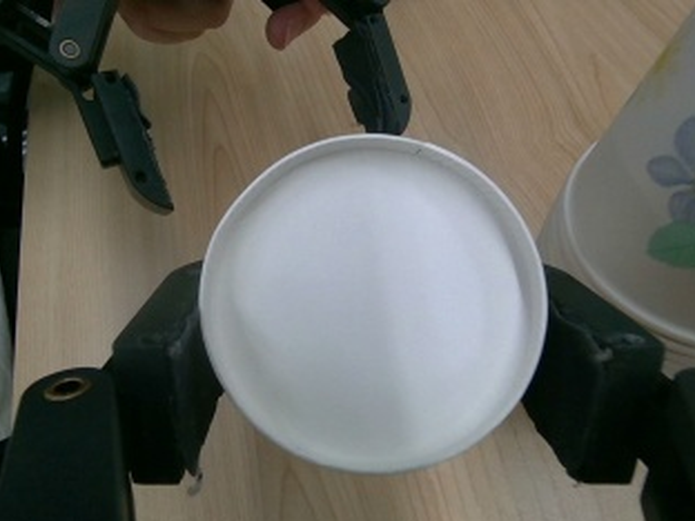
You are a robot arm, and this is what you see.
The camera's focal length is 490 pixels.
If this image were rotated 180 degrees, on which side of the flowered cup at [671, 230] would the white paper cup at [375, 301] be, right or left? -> right
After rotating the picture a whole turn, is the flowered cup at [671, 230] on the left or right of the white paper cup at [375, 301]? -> right
